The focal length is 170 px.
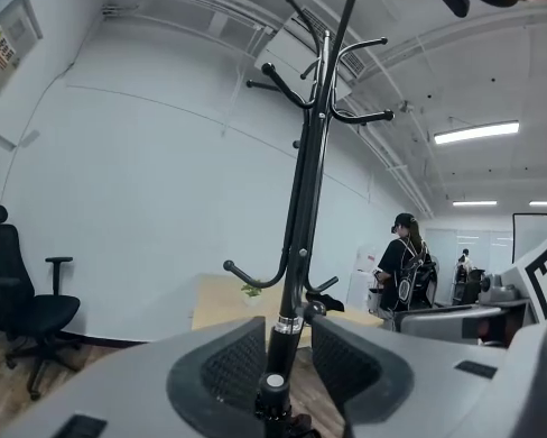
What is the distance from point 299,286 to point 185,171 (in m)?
1.41

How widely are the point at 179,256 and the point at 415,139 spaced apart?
4.11 metres

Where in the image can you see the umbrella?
(283, 426)

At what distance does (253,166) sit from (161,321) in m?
1.62

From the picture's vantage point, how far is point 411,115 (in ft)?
5.12

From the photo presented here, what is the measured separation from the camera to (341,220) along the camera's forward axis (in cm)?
231.4

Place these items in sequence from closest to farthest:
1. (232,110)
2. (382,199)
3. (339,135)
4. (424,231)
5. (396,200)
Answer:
1. (232,110)
2. (339,135)
3. (382,199)
4. (396,200)
5. (424,231)

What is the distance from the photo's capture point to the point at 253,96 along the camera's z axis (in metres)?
1.65

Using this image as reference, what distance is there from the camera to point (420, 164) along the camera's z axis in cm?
310.1

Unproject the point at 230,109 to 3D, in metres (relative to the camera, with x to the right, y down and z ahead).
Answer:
(-0.430, -1.080, 1.521)

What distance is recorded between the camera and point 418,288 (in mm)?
997

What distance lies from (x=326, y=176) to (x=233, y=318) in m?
2.04

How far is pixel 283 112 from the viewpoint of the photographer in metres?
1.85

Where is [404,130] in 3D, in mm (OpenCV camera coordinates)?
(2310, -1653, 2416)

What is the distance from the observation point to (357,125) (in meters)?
1.98

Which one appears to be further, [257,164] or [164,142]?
[257,164]

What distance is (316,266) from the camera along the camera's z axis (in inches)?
79.69

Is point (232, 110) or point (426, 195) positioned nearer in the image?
point (232, 110)
